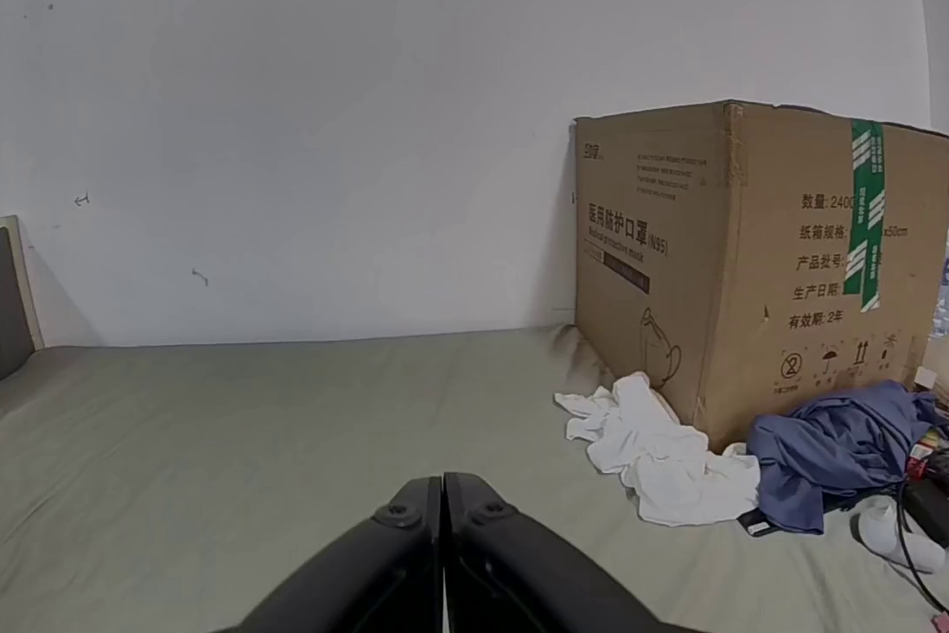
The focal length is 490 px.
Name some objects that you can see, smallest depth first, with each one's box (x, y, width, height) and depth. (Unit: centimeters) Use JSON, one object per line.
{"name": "dark blue cloth", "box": [746, 381, 202, 153], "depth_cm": 48.1}
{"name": "white cloth", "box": [555, 372, 205, 154], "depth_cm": 63.9}

